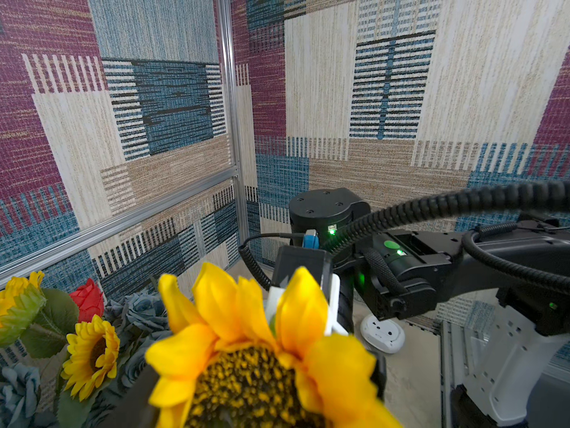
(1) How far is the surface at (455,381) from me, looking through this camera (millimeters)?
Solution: Roughly 643 mm.
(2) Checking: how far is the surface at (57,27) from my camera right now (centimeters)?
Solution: Roughly 38 cm.
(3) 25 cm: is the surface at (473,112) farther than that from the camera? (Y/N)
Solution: Y.
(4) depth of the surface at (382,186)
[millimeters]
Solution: Roughly 719 mm.
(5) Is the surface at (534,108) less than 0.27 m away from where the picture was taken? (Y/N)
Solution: N.
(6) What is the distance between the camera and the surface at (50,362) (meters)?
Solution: Roughly 0.27 m.
